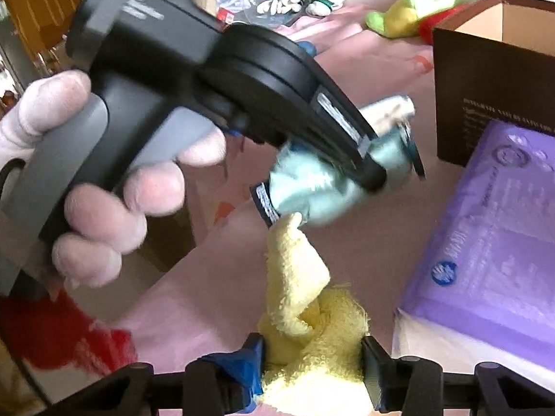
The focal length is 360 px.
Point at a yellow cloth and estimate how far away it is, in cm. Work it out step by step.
Pixel: (313, 326)
Edge pixels: (258, 323), (367, 321)
Span in pixels = sqrt((367 - 258)^2 + (323 - 321)^2) = 109 px
True span: about 4.0 cm
Depth = focal length * true span / span in pixels = 360 * 4.0 / 109 = 13.2 cm
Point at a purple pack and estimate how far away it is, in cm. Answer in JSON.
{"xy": [525, 268], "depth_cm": 12.7}
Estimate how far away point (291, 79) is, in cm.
10.4
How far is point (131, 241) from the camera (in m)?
0.123
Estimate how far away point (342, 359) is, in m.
0.117
